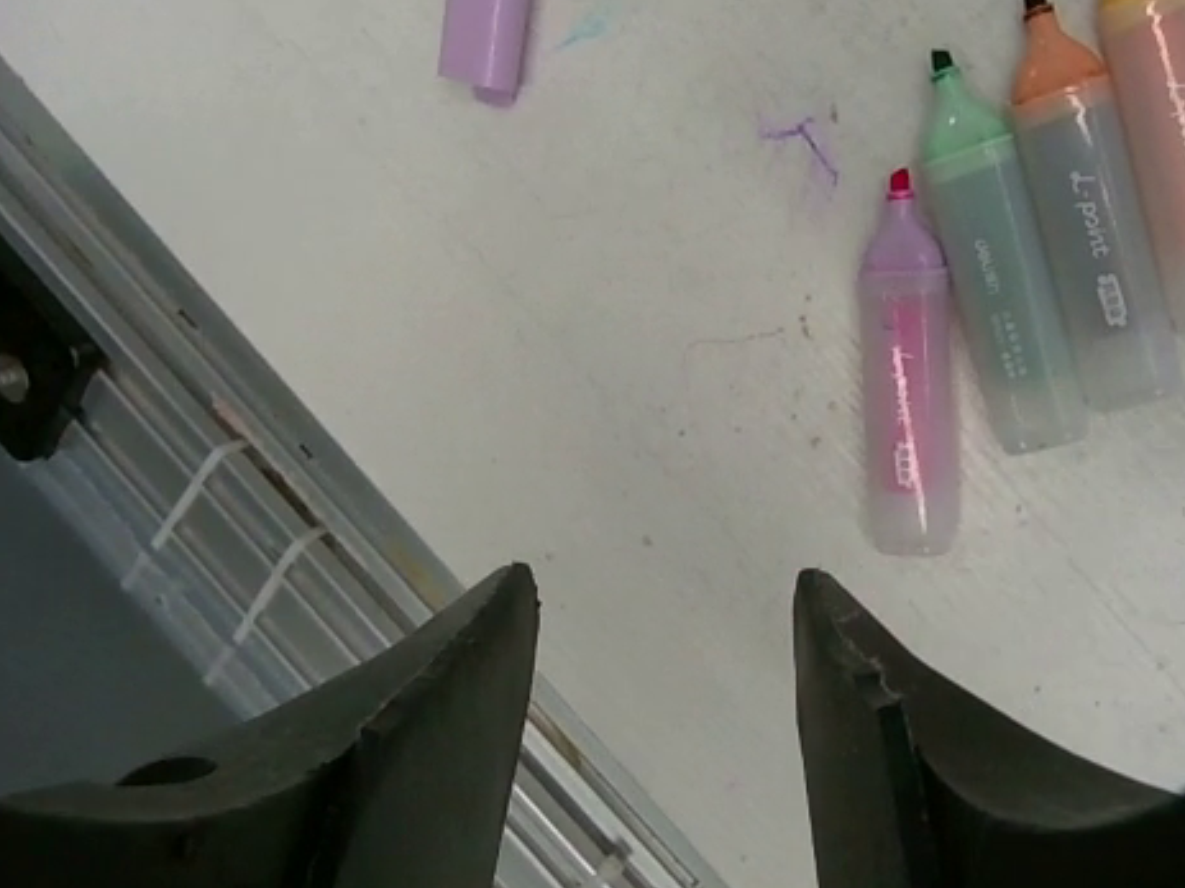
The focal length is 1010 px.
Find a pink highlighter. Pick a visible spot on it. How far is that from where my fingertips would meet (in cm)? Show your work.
Where the fingertips would meet: at (661, 592), depth: about 14.9 cm
Pink highlighter: at (912, 428), depth: about 26.9 cm
Forward = object depth - fingertip depth = 26.9 - 14.9 = 12.0 cm
Right of the fingertips: about 6.2 cm
Down from the fingertips: about -3.1 cm
Distance = sqrt(forward^2 + right^2 + down^2) = sqrt(12.0^2 + 6.2^2 + (-3.1)^2) = 13.9 cm
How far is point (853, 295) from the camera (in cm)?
27.7
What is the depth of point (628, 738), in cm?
34.7
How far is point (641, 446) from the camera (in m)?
0.314
